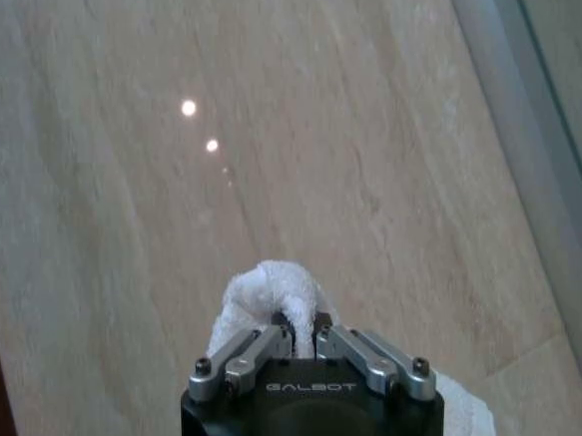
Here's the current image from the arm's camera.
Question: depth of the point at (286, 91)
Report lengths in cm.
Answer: 29.9

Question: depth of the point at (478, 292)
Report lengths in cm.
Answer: 30.3

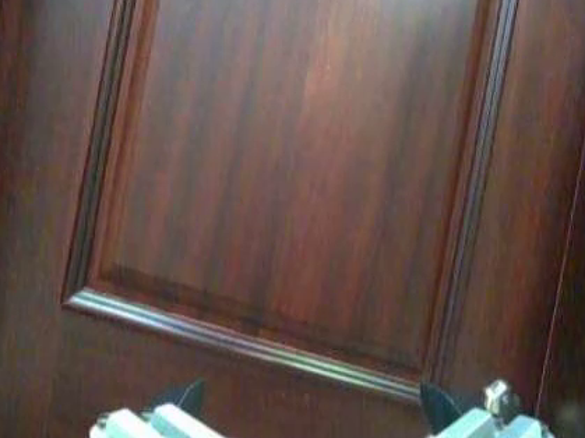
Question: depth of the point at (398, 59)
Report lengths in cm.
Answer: 51.1

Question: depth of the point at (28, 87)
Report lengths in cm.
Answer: 46.7

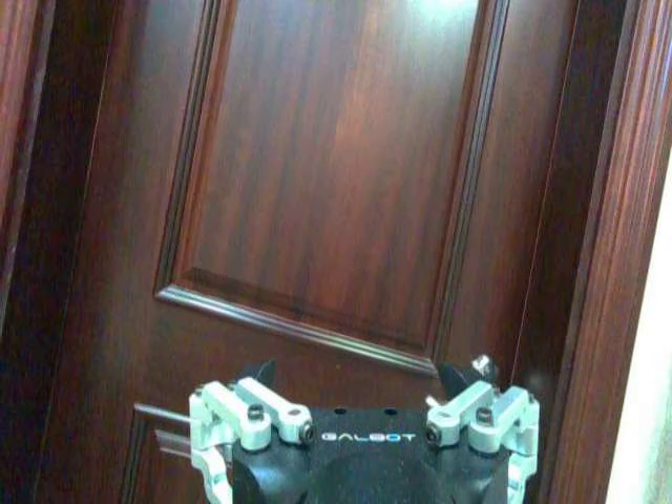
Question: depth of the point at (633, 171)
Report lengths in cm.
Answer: 42.1

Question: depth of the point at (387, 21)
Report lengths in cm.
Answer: 50.4

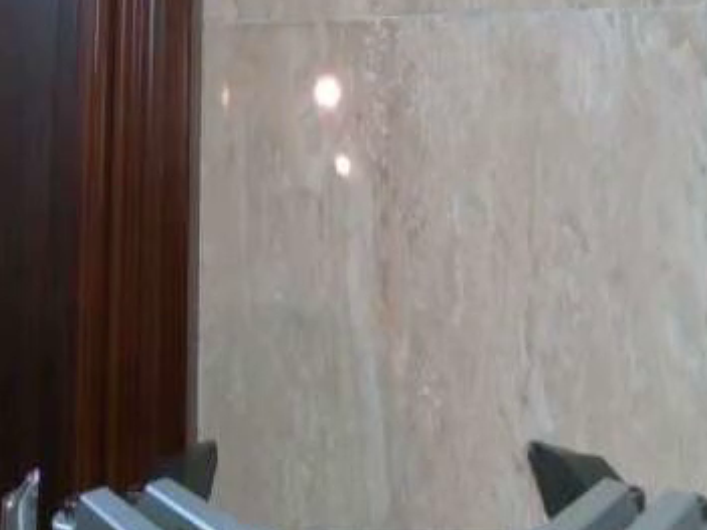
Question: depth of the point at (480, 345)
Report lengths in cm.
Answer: 28.8

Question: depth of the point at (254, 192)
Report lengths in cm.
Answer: 29.9

